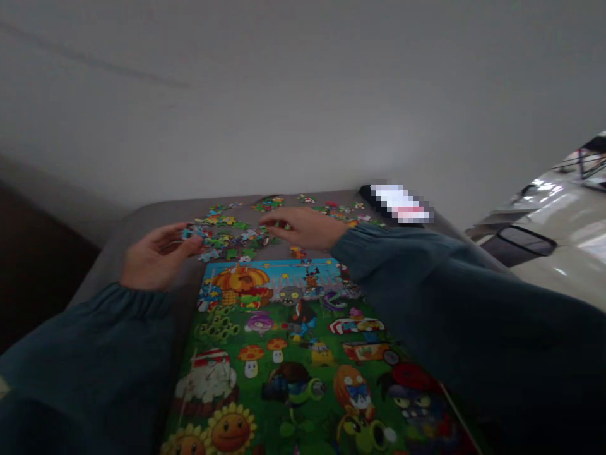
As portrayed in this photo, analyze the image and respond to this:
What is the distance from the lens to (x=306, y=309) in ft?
0.944

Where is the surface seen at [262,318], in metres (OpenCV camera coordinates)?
(-0.056, 0.164, 0.269)

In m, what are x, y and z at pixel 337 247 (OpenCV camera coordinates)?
(0.040, 0.031, 0.243)

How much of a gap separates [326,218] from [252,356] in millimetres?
238

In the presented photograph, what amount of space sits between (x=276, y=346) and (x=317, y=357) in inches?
2.01

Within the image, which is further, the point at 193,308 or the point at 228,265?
the point at 228,265

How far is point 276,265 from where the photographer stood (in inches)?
13.60

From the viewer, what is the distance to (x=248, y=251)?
0.366 m

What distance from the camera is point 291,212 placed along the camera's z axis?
0.894 feet

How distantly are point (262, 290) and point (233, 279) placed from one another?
0.052m

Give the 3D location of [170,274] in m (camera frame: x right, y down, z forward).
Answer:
(-0.156, 0.074, 0.224)

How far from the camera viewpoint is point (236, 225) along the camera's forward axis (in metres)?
0.413

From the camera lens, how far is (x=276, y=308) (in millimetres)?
285

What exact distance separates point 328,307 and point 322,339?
5.1 cm

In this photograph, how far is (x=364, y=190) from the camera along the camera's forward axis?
1.818 feet

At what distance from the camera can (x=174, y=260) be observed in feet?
0.763

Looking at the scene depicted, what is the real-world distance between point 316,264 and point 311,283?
0.156 feet

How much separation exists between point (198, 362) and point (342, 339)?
17.6 cm

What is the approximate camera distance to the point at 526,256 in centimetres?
119.1
